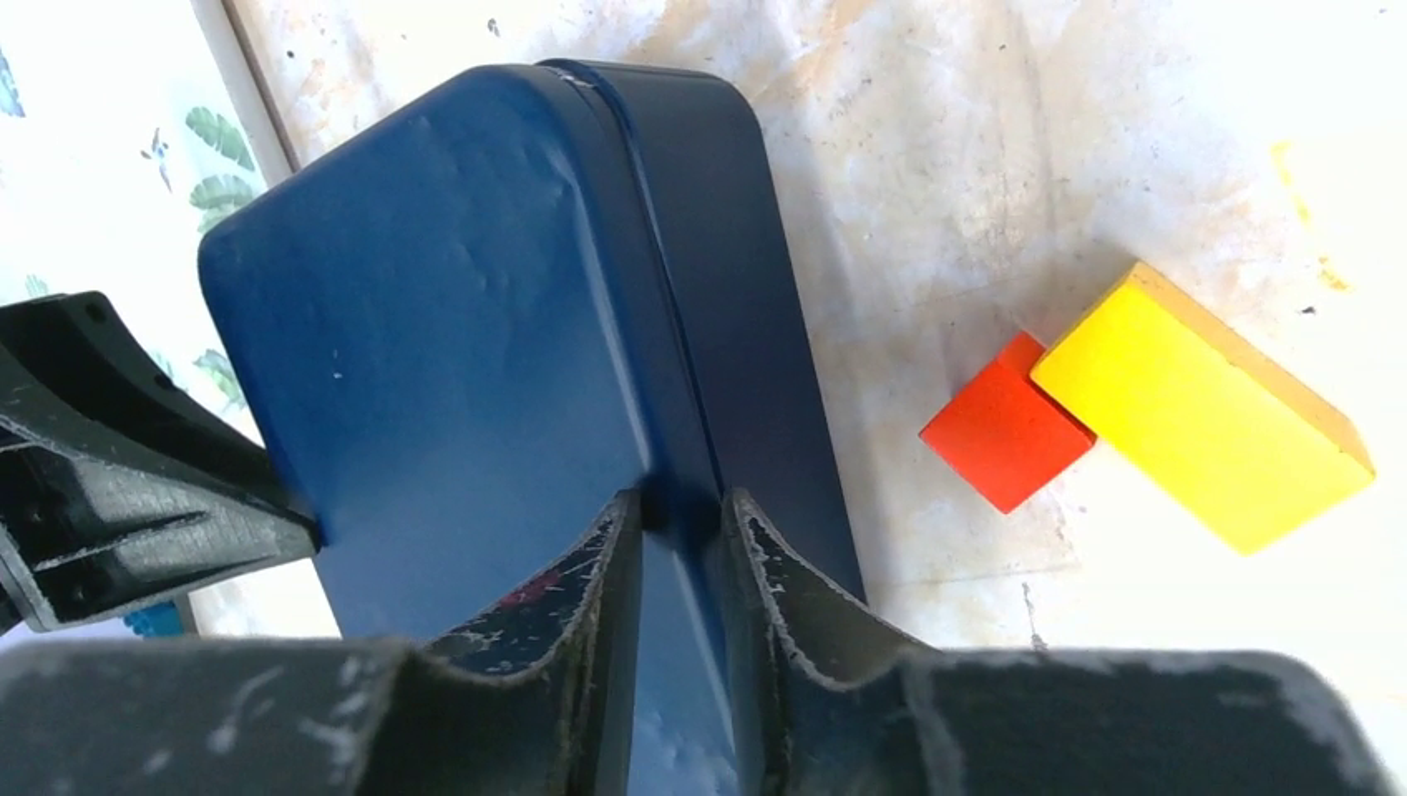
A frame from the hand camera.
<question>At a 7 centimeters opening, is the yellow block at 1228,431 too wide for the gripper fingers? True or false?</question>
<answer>false</answer>
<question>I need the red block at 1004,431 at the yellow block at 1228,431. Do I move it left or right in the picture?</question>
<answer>right</answer>
